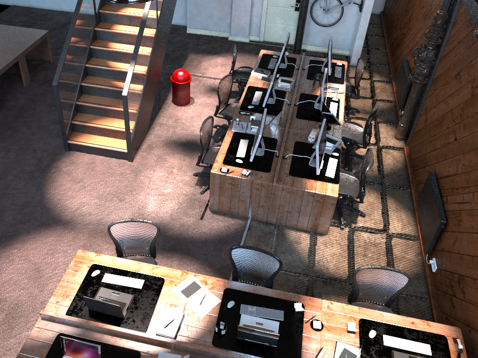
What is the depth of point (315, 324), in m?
4.68
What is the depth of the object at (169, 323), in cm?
464.9
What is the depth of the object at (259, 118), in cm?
763.2
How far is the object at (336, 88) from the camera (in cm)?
843.9
